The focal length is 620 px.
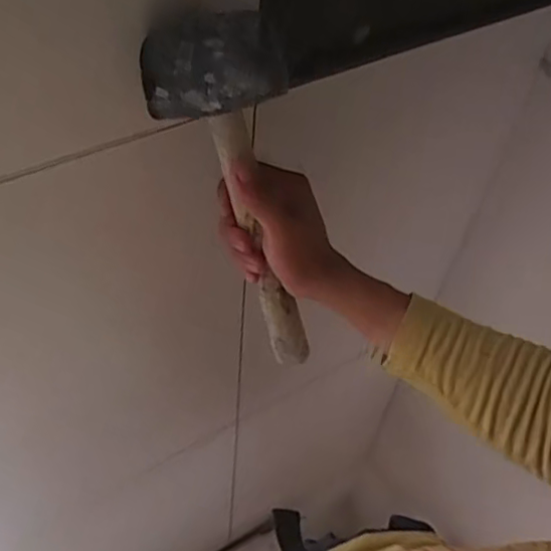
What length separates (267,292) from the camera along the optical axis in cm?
52.9

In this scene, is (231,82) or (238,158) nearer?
(231,82)

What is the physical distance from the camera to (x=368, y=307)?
492mm

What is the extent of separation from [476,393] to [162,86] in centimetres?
30.6

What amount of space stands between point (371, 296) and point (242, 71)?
0.205m

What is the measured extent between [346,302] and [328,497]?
1.316 m

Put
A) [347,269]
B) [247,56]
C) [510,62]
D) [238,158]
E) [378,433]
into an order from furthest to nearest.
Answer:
[378,433] > [510,62] > [347,269] > [238,158] > [247,56]

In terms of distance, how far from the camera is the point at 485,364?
0.459 meters

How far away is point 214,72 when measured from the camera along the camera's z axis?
0.380m

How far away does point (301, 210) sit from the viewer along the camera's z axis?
46.5 centimetres

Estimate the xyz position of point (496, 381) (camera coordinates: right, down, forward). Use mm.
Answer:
(158, 76, 453)

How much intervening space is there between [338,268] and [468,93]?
306 millimetres

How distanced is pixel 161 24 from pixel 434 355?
0.302m

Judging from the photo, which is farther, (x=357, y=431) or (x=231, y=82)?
(x=357, y=431)

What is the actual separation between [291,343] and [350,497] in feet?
4.036

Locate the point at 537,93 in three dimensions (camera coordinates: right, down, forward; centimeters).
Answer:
(29.2, -20.4, 69.3)

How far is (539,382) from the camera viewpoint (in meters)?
0.448

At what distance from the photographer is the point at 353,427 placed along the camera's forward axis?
61.57 inches

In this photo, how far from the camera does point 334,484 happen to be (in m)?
1.655

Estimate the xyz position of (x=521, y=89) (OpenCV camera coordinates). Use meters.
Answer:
(0.270, -0.205, 0.683)

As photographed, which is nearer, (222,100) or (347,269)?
(222,100)

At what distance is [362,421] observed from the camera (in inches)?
61.03

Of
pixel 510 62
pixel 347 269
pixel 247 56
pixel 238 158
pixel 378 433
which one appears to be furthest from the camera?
pixel 378 433
